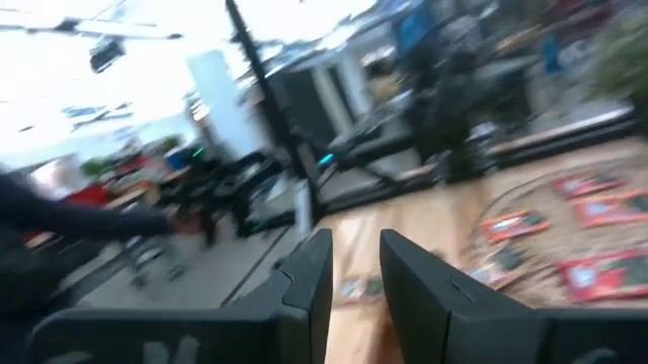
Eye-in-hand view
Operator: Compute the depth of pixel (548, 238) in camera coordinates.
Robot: 16.5in
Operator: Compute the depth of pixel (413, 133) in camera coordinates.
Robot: 43.5in
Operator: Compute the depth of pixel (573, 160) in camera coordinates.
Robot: 23.5in
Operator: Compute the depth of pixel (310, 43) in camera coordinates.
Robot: 145.6in
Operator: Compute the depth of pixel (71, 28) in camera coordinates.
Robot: 137.2in
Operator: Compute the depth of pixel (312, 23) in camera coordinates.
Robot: 144.8in
